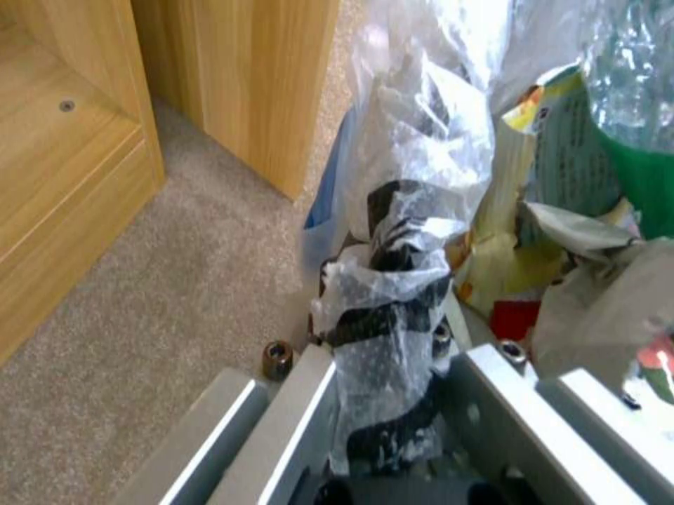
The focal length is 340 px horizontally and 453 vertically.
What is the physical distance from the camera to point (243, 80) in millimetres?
421

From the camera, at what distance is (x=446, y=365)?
98mm

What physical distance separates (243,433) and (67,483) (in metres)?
0.357

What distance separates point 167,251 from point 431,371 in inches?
16.30

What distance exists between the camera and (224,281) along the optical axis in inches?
17.12

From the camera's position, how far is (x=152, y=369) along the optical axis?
0.375 metres

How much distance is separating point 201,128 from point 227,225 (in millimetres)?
137

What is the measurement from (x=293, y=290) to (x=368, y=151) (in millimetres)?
356

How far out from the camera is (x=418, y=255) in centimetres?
9.5

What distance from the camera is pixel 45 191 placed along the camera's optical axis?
330 millimetres

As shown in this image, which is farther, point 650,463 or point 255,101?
point 255,101

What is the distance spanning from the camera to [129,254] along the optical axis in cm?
41.8

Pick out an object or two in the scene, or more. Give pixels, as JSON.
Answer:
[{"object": "bunched clear liner", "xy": [394, 308]}]

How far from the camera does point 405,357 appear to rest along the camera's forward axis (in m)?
0.094

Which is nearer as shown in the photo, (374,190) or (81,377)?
(374,190)

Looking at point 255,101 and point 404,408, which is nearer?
point 404,408

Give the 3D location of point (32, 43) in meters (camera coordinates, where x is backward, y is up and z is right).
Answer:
(-0.397, 0.187, -0.356)

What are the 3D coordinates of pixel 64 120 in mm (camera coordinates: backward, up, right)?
(-366, 110, -294)
